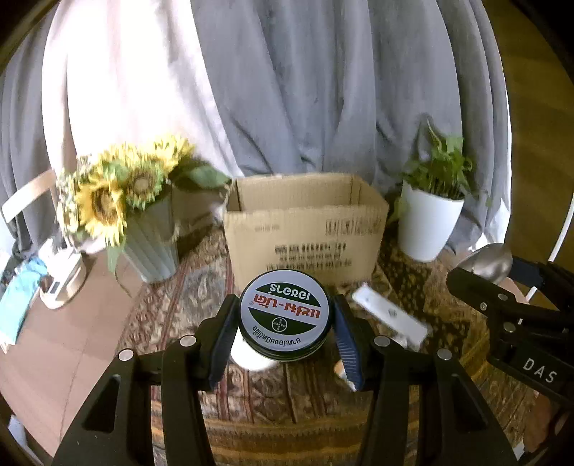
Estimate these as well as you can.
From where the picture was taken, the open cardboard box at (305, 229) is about 29 cm away.
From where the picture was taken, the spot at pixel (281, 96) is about 34 cm away.
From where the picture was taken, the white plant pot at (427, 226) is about 35 cm away.
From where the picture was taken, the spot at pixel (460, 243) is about 40 cm away.
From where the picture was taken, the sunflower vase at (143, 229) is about 31 cm away.
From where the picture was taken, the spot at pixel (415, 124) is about 36 cm away.
